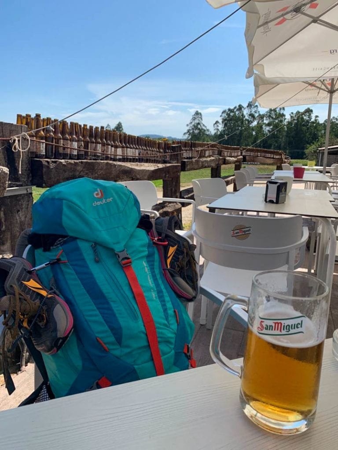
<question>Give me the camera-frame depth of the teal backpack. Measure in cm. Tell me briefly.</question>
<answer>About 119.5 cm from the camera.</answer>
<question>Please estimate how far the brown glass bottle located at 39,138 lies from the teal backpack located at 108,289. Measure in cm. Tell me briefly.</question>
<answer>About 157.7 cm.</answer>
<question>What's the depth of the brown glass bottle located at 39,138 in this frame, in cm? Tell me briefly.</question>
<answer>Somewhere near 253.9 cm.</answer>
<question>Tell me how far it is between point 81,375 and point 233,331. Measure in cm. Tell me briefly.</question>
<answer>Somewhere around 102.1 cm.</answer>
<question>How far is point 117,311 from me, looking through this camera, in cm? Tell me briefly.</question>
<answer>Roughly 117.6 cm.</answer>
